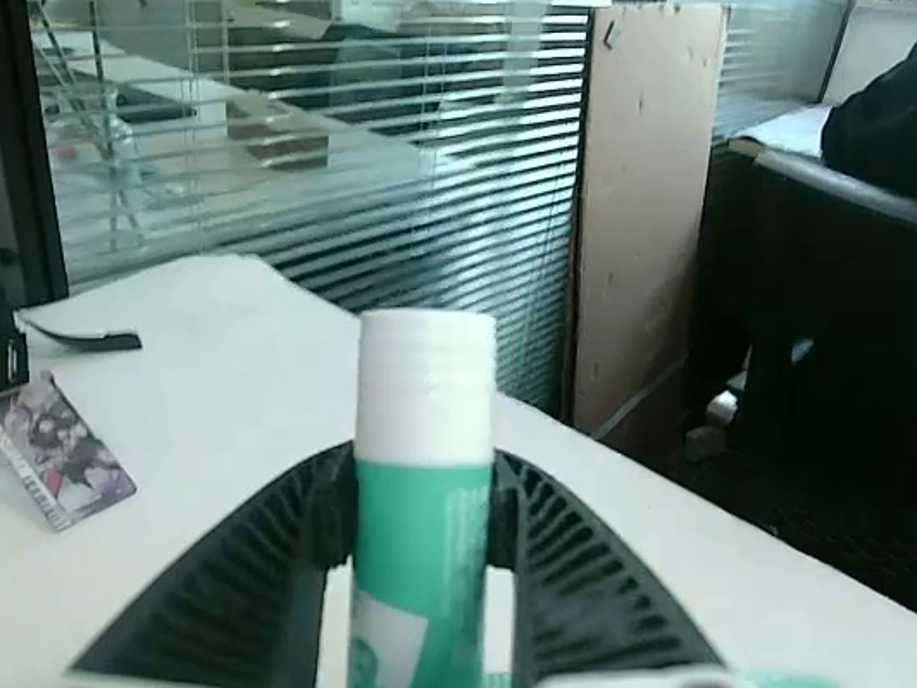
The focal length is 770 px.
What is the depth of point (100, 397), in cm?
55.6
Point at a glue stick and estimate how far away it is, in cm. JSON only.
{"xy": [423, 464], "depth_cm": 12.3}
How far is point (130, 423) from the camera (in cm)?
53.6
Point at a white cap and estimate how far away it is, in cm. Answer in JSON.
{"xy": [426, 392], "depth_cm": 12.4}
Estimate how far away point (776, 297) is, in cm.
62.2
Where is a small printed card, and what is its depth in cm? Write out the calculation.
Location: (54, 450)
Endpoints: (15, 472), (85, 422)
Size in pixels = sqrt((85 - 15)^2 + (472 - 422)^2) = 86 px
Physical size: about 5.1 cm
Depth = focal length * physical size / size in pixels = 770 * 5.1 / 86 = 45.7 cm
